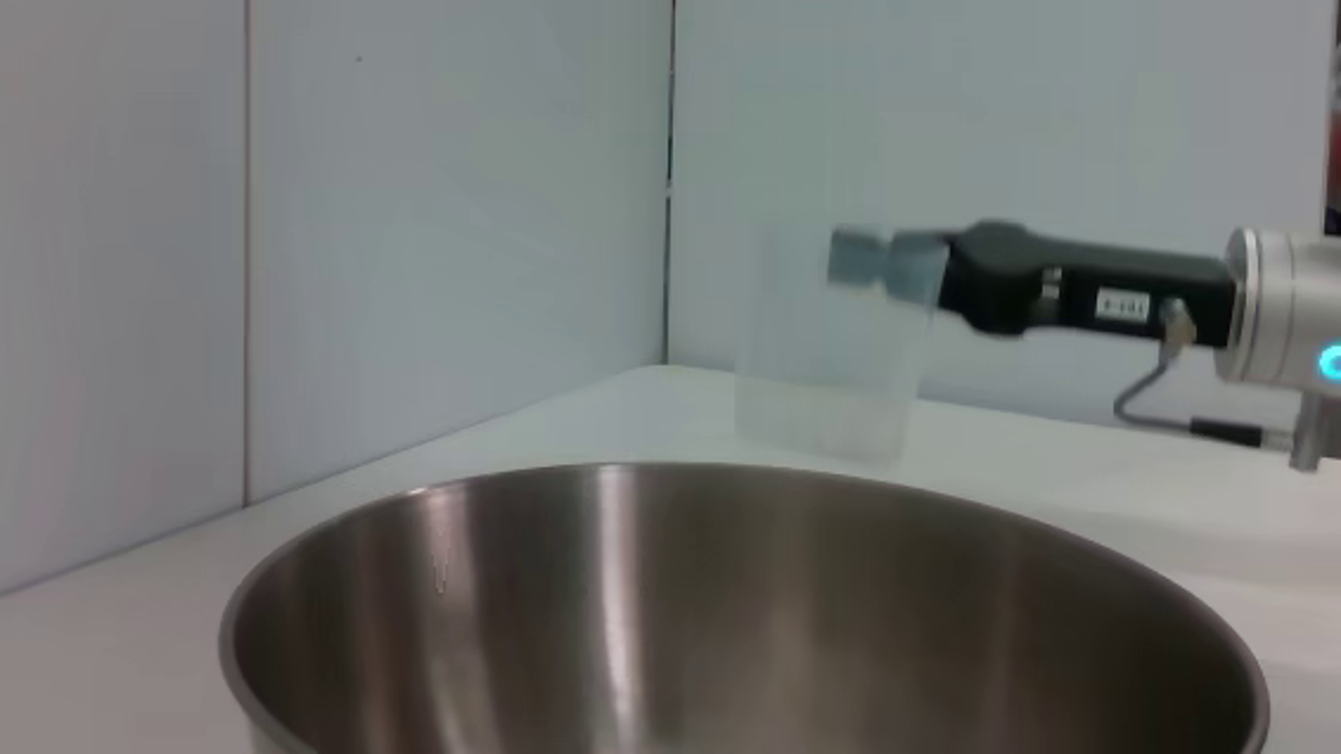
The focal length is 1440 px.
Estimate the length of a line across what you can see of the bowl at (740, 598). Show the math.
True span ≈ 22.2 cm
Opposite edges: (228, 608), (1209, 608)
Span in the image = 1209 − 228 = 981 px
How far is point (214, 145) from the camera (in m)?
0.629
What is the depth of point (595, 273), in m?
0.912
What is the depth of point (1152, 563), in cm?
60.9
